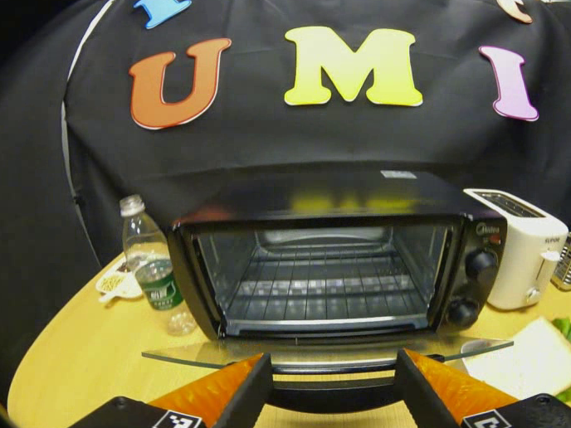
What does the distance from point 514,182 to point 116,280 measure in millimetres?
997

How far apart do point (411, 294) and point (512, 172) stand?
574 mm

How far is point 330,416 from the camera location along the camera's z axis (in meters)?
0.181

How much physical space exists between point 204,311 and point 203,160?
0.488 meters

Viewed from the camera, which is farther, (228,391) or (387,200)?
(387,200)

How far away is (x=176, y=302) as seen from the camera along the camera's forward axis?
0.303m

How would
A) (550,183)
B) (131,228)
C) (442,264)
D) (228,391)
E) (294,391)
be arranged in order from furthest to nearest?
(550,183), (131,228), (442,264), (294,391), (228,391)

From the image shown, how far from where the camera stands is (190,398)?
0.084 meters

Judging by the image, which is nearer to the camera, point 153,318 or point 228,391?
point 228,391

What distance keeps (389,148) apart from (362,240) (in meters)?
0.305

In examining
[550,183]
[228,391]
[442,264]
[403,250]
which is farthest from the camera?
[550,183]

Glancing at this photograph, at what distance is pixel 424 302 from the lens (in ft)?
0.823

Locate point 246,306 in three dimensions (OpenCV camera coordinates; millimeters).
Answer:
(-52, 125, 303)

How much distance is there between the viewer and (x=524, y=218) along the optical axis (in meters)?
0.249

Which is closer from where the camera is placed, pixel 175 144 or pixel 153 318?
pixel 153 318

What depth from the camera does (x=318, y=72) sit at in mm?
562

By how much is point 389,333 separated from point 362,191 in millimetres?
183

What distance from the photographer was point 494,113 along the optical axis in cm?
48.8

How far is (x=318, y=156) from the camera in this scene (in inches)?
24.40

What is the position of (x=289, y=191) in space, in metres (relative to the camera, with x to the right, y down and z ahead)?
(0.004, -0.029, 0.299)

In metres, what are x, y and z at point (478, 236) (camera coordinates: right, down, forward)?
(0.169, 0.017, 0.189)

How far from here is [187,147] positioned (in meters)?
0.640

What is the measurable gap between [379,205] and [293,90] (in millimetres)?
490
